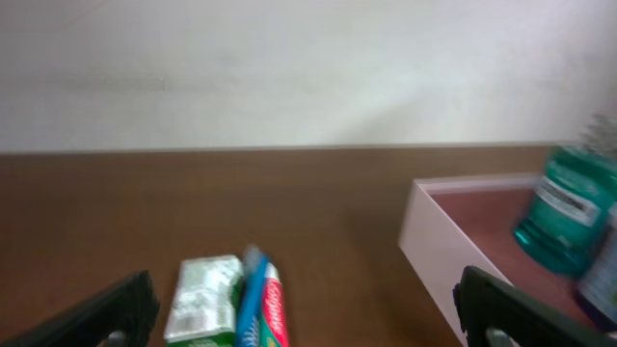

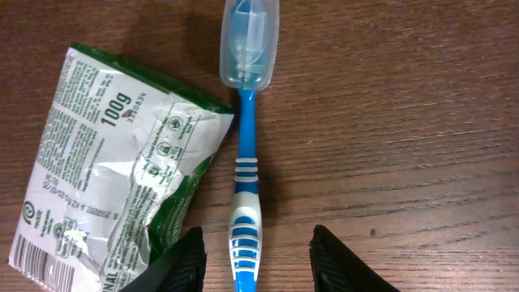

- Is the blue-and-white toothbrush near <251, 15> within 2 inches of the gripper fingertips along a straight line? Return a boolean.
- false
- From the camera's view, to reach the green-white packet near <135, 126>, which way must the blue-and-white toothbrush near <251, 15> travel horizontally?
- left
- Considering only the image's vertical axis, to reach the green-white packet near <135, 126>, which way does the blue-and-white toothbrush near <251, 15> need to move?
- down
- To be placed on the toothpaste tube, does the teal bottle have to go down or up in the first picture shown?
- down
